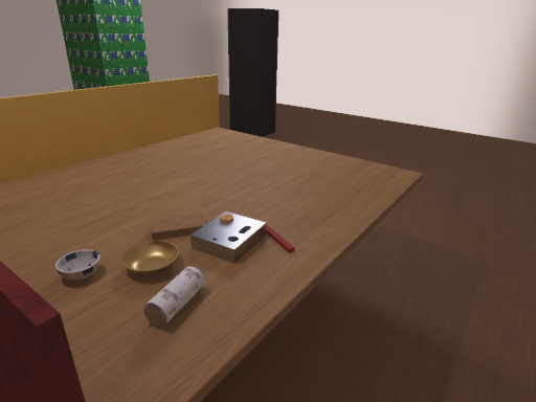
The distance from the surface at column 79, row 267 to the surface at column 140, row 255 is 13.5 centimetres.
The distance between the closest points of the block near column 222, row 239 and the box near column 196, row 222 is 1.3 centimetres.
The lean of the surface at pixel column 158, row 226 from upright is 89°.
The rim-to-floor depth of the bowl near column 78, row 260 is 3.3 centimetres.
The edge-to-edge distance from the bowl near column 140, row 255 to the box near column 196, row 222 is 5.3 centimetres.
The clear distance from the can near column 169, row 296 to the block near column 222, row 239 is 11.0 centimetres.
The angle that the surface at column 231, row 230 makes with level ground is 1°.
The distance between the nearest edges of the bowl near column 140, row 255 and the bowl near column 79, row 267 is 4.5 centimetres.
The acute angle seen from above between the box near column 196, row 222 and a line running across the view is 19°.
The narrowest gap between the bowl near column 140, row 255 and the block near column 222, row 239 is 4.7 centimetres.
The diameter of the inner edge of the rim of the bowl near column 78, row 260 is 8.0 centimetres.
